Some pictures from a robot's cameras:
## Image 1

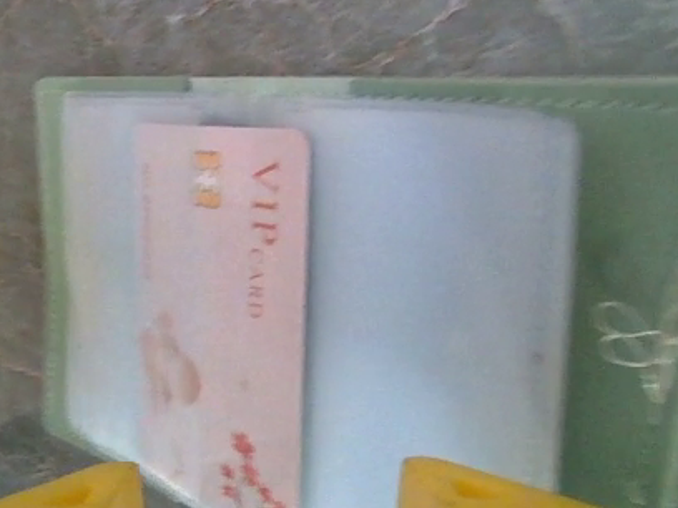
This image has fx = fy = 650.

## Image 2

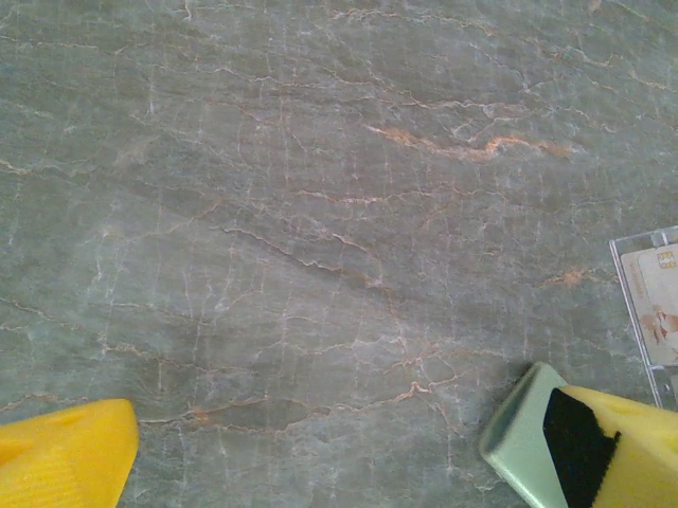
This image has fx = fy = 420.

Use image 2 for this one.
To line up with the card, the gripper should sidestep right.
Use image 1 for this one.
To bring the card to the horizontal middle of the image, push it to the right.
